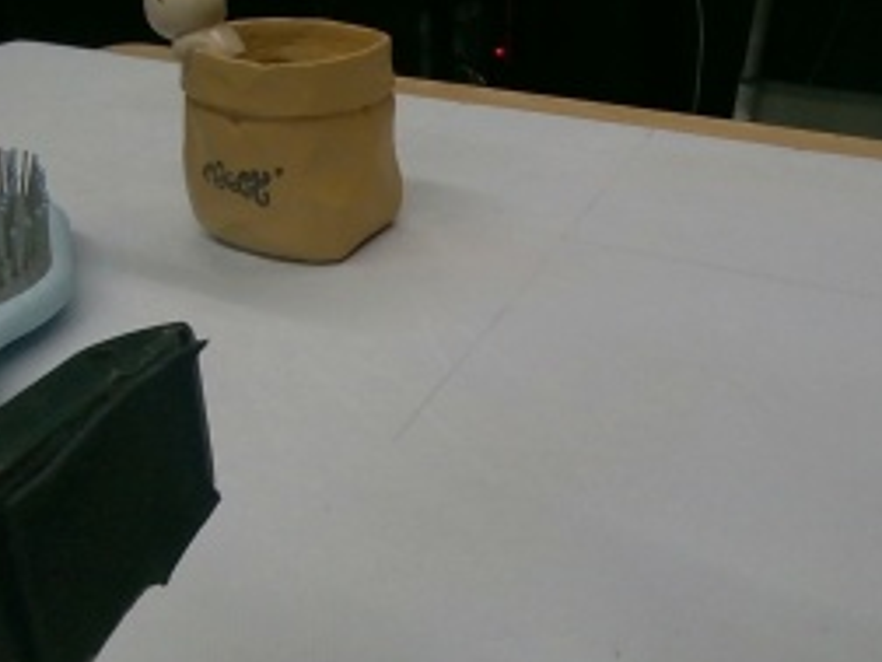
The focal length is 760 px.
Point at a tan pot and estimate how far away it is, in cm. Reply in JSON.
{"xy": [288, 106], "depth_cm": 26.2}
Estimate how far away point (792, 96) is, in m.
1.63
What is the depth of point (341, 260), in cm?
30.0
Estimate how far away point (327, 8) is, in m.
1.55
